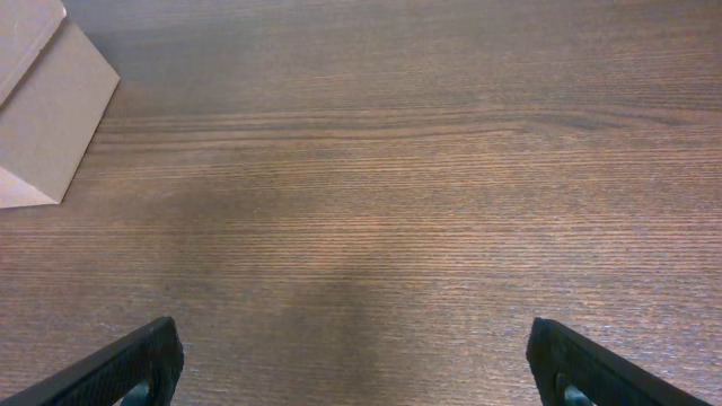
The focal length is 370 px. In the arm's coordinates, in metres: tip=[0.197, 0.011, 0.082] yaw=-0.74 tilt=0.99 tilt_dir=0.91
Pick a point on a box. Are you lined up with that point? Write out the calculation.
Box: at (59, 78)
Spot straight below the gripper: (380, 380)
Offset right in the picture ≈ -0.222 m
Offset up in the picture ≈ 0.190 m
Picture right, in the arm's axes = (cos(yaw), sin(yaw)) = (cos(-0.74), sin(-0.74)) = (0.738, -0.674)
Picture up, in the arm's axes = (-sin(yaw), cos(yaw)) = (0.674, 0.738)
Move = offset right × picture right + offset up × picture up = -0.222 × (0.738, -0.674) + 0.190 × (0.674, 0.738) = (-0.036, 0.290) m
Target = tip + move = (0.197, 0.011) + (-0.036, 0.290) = (0.161, 0.301) m
Length of the move = √((-0.036)² + 0.290²) = 0.292 m
Lined up (within 0.02 m)? 0.292 ≥ 0.02, so no
